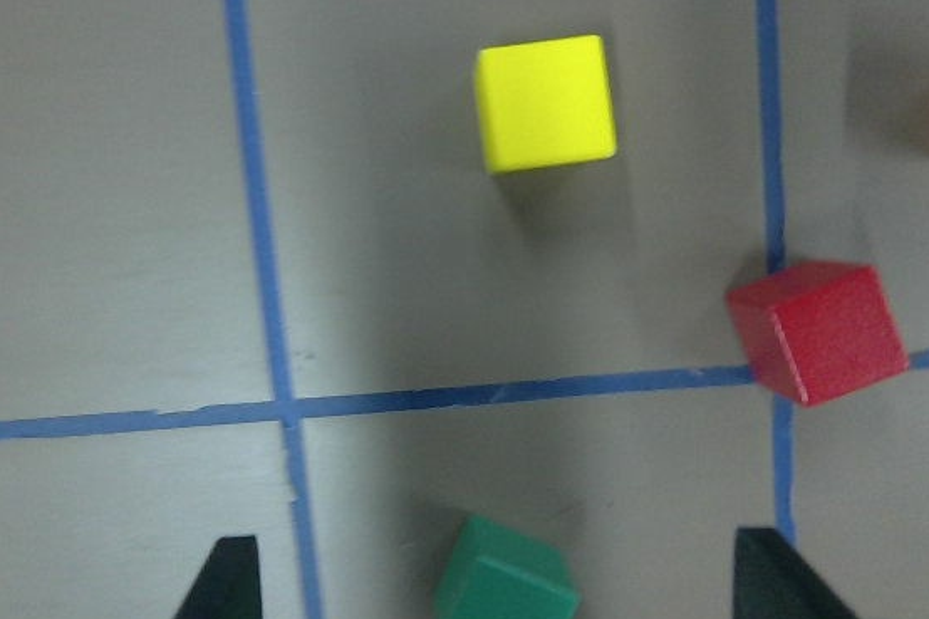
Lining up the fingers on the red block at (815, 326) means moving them 17 centimetres to the right and 1 centimetre up.
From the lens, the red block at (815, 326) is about 37 centimetres away.
